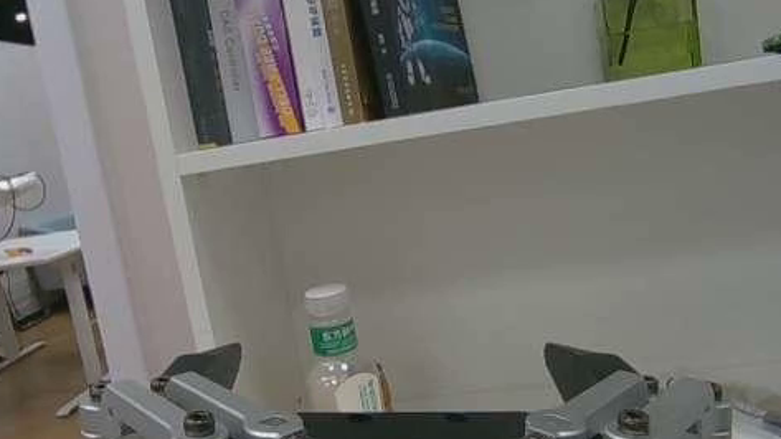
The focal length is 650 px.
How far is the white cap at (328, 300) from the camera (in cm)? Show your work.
Real size: about 3.7 cm
Edge pixels: (306, 303), (347, 298)
Apparent size = sqrt((347 - 306)^2 + (303 - 298)^2) = 41 px
Distance from the camera = focal length * real size / apparent size = 650 * 3.7 / 41 = 58.7 cm
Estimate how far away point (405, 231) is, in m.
0.777
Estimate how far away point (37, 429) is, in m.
2.872
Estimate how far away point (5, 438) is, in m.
2.849
